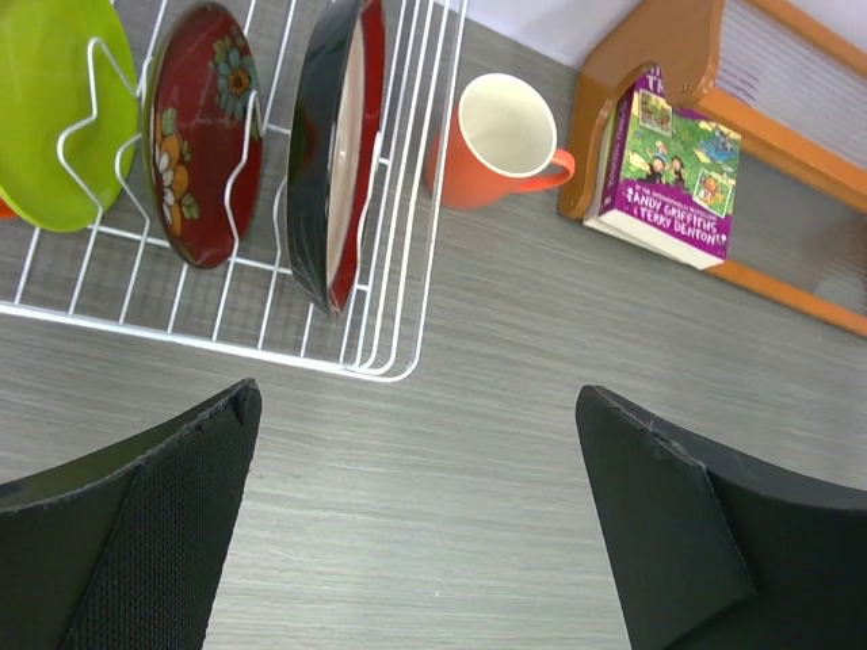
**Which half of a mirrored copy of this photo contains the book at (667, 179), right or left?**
left

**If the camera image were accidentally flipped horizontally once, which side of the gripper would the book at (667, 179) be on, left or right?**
left

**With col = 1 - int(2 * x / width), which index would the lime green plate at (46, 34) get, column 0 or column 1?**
column 1

